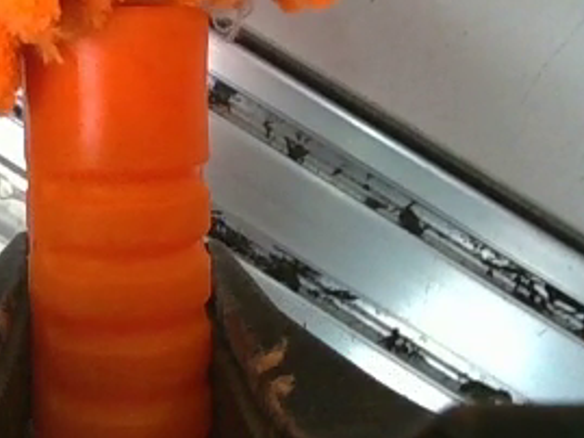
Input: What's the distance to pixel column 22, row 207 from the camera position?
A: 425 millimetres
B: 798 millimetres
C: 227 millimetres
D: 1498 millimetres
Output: C
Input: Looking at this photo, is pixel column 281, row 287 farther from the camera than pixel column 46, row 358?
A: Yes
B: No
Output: A
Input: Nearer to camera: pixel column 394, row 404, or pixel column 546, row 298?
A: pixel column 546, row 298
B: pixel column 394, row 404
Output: B
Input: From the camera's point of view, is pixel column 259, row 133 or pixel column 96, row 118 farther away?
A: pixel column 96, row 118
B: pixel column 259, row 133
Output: B
